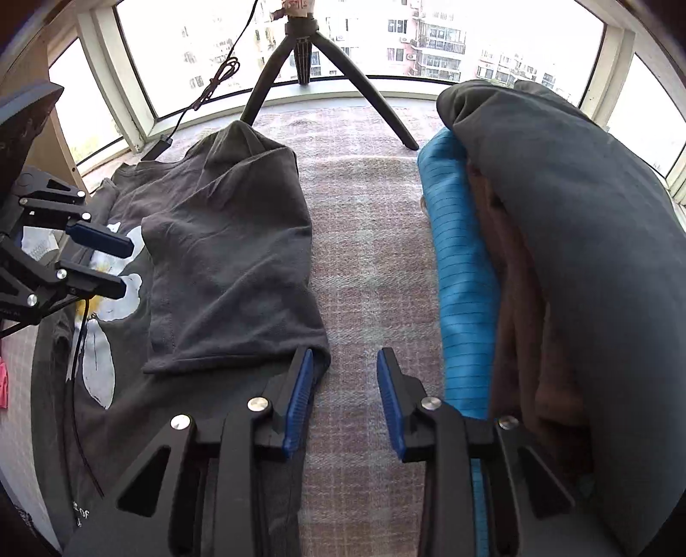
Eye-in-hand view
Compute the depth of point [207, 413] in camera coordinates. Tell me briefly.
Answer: Close to 13.7 cm.
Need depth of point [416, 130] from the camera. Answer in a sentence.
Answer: That's 27.7 cm.
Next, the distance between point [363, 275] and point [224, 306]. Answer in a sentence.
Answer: That's roughly 10.0 cm.
